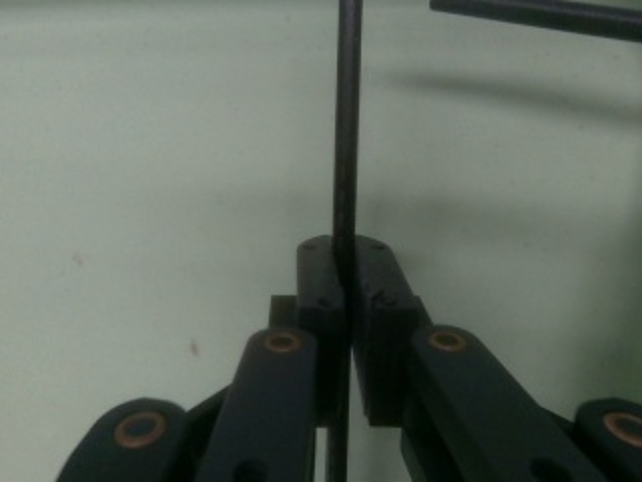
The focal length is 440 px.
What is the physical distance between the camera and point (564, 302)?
0.354 ft

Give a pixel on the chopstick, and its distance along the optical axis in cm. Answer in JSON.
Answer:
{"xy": [346, 121], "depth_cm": 9.4}

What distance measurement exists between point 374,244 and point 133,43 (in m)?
0.088

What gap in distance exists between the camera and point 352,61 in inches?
3.59

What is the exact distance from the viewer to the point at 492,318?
0.112 metres

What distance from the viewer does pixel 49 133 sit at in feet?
0.435

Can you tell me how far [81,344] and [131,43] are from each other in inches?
3.87

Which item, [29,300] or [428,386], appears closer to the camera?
[428,386]

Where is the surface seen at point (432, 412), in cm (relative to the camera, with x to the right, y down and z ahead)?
(1.6, 2.4, 6.2)

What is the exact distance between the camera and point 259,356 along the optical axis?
0.066 m

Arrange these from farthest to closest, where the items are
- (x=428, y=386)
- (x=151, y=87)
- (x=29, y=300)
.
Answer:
(x=29, y=300) > (x=151, y=87) > (x=428, y=386)

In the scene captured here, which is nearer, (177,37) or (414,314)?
(414,314)

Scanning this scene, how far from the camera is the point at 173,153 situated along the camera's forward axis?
4.89 inches

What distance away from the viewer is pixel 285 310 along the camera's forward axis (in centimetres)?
8.4

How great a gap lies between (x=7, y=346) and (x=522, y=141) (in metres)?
0.179

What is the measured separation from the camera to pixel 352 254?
92 millimetres

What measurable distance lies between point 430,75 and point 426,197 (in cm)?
2.9

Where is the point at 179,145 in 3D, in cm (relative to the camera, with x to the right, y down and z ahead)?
(-4.1, -2.7, 12.3)
